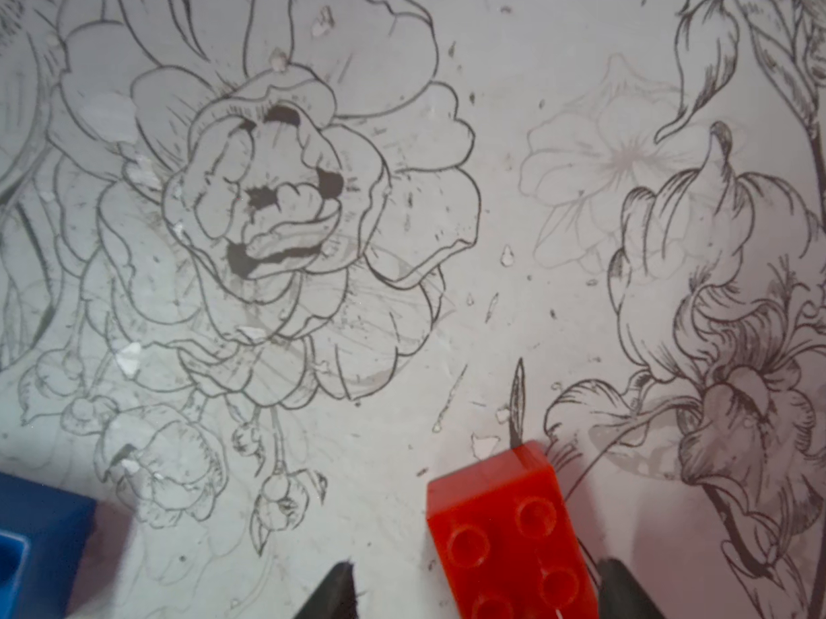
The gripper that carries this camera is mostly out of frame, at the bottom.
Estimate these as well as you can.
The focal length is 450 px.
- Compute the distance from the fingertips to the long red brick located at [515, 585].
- 1.4cm
